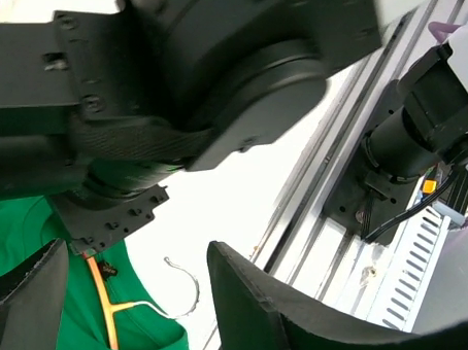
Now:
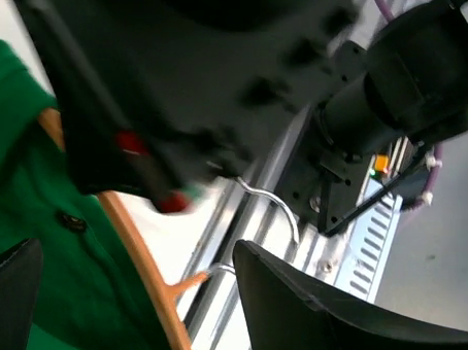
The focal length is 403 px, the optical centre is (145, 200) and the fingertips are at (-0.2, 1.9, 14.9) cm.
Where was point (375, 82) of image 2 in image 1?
[409, 113]
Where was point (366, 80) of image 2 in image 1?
[403, 112]
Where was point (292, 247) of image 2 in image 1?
[339, 254]
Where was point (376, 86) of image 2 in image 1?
[410, 116]
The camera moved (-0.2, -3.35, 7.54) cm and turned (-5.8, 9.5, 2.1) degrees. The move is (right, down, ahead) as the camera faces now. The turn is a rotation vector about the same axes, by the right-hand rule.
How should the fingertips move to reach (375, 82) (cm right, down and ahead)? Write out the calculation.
In image 1: (409, 113)
Lens distortion: small
With the camera's turn undone = (409, 113) rotated by (5.8, -9.5, -2.1) degrees = (324, 71)
Parallax in x = 324 − 375 = -51 px
Pixels from centre = 324 − 145 = 179 px
Depth = (focal length × move right − pixels from centre × move ahead) / parallax = (403 × (-0.2) − 179 × 7.54) / (-51) = (-80.6 − 1349.66) / (-51) = -1430.26 / (-51) = 28.0 cm
Right of the camera ≈ 16.2 cm
Down from the camera ≈ -8.3 cm
Offset = (right, down, depth) − fingertips = (16.2, -8.3, 28.0) − (-0.2, 1.9, 14.9) = (16.4, -10.2, 13.1) cm
Is that point where the fingertips would close? no
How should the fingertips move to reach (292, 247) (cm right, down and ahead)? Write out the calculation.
In image 1: (339, 254)
Lens distortion: small
With the camera's turn undone = (339, 254) rotated by (5.8, -9.5, -2.1) degrees = (262, 205)
Parallax in y = 205 − 247 = -42 px
Pixels from centre = 205 − 200 = 5 px
Depth = (focal length × move down − pixels from centre × move ahead) / parallax = (403 × (-3.35) − 5 × 7.54) / (-42) = (-1350.05 − 37.7) / (-42) = -1387.75 / (-42) = 33.0 cm
Right of the camera = (x − centre x) × depth / focal length = (292 − 145) × 33.0 / 403 = 12.0 cm
Down from the camera = (y − centre y) × depth / focal length = (247 − 200) × 33.0 / 403 = 3.8 cm
Offset = (right, down, depth) − fingertips = (12.0, 3.8, 33.0) − (-0.2, 1.9, 14.9) = (12.2, 1.9, 18.1) cm
Is that point where the fingertips would close? no
